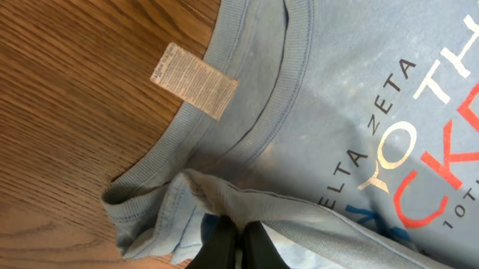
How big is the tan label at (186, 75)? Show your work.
Actual size ≈ 4.8 cm
Opposite edges: (160, 60), (229, 101)
Size in pixels = √((229 - 160)² + (101 - 60)²) = 80 px
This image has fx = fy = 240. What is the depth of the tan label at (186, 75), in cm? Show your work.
Distance from the camera = focal length · actual size / size in pixels = 240 · 4.8 / 80 = 14.4 cm
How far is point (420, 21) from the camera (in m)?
0.167
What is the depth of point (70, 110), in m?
0.143
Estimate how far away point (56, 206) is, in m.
0.157
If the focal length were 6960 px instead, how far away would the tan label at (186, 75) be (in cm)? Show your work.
Distance from the camera = focal length · actual size / size in pixels = 6960 · 4.8 / 80 = 417.6 cm
